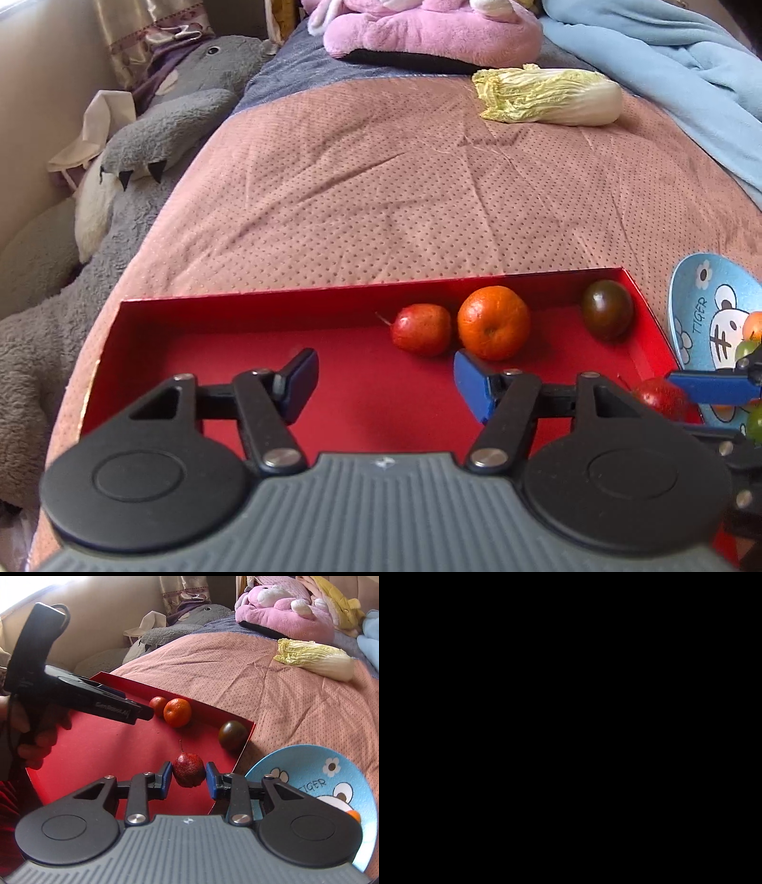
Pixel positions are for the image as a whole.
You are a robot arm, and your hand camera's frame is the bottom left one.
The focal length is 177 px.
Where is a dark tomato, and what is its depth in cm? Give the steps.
Pixel: (232, 734)
Edge pixels: (219, 729), (245, 744)
Apparent span = sqrt((245 - 219)**2 + (744 - 729)**2) = 30 px
True span ~ 3.7 cm
Distance from the camera = focal length * true span / apparent span = 177 * 3.7 / 30 = 21.8 cm
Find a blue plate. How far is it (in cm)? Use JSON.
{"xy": [314, 773], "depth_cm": 17.9}
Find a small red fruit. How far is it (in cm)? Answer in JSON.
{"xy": [158, 705], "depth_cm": 26.2}
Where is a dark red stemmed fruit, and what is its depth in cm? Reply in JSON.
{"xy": [189, 770], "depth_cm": 12.5}
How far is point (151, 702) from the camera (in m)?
0.27
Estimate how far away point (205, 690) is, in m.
0.32
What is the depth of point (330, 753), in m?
0.17
